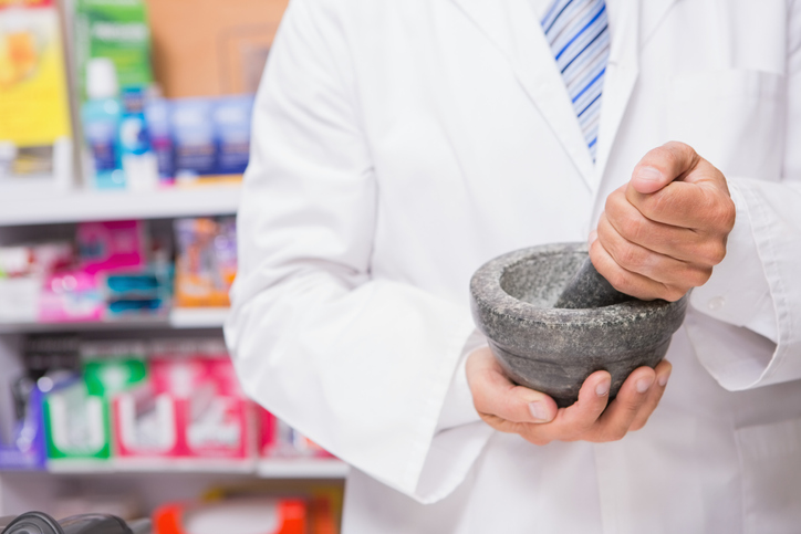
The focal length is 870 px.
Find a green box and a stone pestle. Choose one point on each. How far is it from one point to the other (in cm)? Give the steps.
Green box: at (89, 408), depth ≈ 122.7 cm
Stone pestle: at (589, 291), depth ≈ 64.0 cm
Difference across the image ≈ 60.7 cm
Depth difference = 122.7 − 64.0 = 58.7 cm
Total distance = √(difference across the image² + depth difference²) = √(60.7² + 58.7²) = 84.4 cm
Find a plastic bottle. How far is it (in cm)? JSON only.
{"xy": [103, 123], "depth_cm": 119.9}
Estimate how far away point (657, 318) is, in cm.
61.1
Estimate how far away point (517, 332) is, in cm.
61.3
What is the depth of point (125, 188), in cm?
120.9
